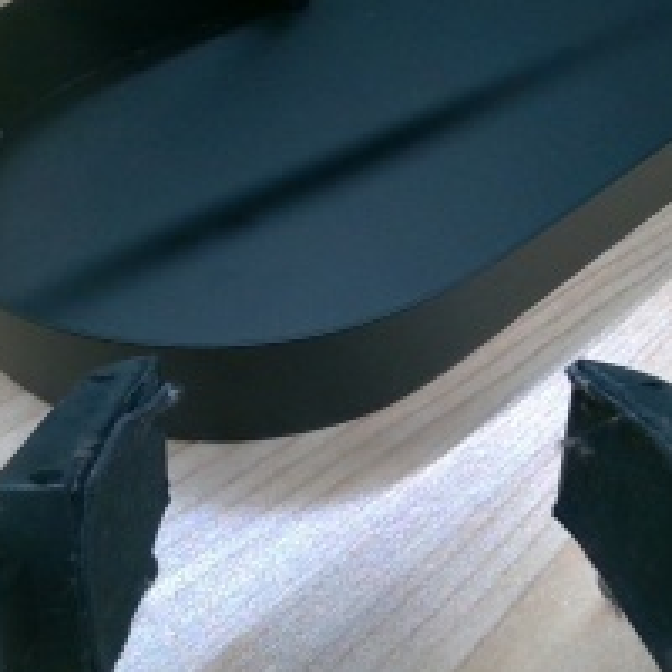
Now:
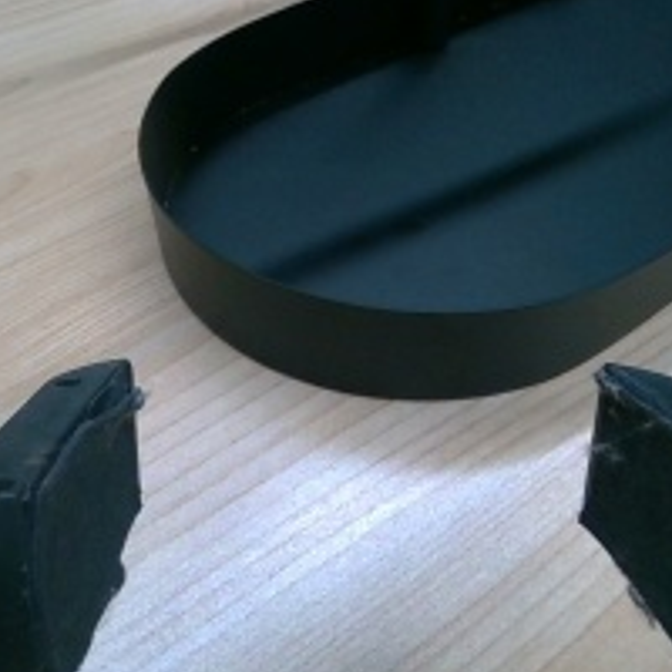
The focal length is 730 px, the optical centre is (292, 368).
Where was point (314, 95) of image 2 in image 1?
[150, 65]
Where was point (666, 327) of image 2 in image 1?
[526, 336]
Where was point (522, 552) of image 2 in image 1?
[326, 635]
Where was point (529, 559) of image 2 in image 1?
[333, 644]
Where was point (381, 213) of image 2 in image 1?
[209, 206]
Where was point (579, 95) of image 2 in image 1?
[453, 57]
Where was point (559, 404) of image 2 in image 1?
[391, 439]
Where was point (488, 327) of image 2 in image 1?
[284, 360]
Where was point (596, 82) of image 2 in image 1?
[474, 41]
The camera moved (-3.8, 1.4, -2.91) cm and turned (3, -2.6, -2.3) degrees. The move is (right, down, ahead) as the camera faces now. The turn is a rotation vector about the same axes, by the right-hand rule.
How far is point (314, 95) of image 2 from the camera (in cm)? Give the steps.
Match in image 1: (150, 65)
Lens distortion: small
With the camera's turn undone = (150, 65) rotated by (-3, 2.6, 2.3) degrees = (198, 106)
Disparity in x = 198 - 314 = -116 px
Pixels from centre = 198 - 292 = -94 px
Depth = (focal length × move right - pixels from centre × move ahead) / disparity = (730 × (-3.8) - (-94) × (-2.91)) / (-116) = (-2774 - 273.54) / (-116) = -3047.54 / (-116) = 26.3 cm
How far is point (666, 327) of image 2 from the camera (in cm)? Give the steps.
Match in image 1: (526, 336)
Lens distortion: small
With the camera's turn undone = (526, 336) rotated by (-3, 2.6, 2.3) degrees = (563, 384)
Disparity in x = 563 - 666 = -103 px
Pixels from centre = 563 - 292 = 271 px
Depth = (focal length × move right - pixels from centre × move ahead) / disparity = (730 × (-3.8) - 271 × (-2.91)) / (-103) = (-2774 - (-788.61)) / (-103) = -1985.39 / (-103) = 19.3 cm
